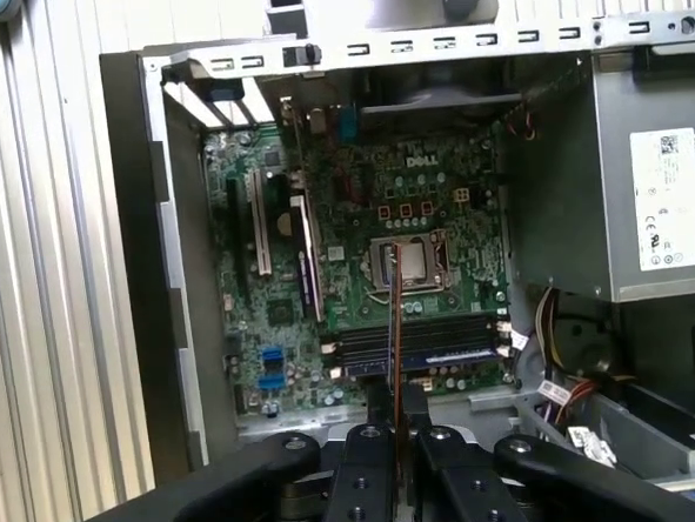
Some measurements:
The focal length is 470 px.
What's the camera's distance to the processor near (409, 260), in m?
Roughly 0.393 m.
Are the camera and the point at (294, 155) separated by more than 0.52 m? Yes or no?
No.
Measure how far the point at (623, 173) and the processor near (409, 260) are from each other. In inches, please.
Roughly 7.0 in.
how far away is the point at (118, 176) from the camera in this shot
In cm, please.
Roughly 23.5 cm.
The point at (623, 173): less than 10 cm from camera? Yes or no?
No.
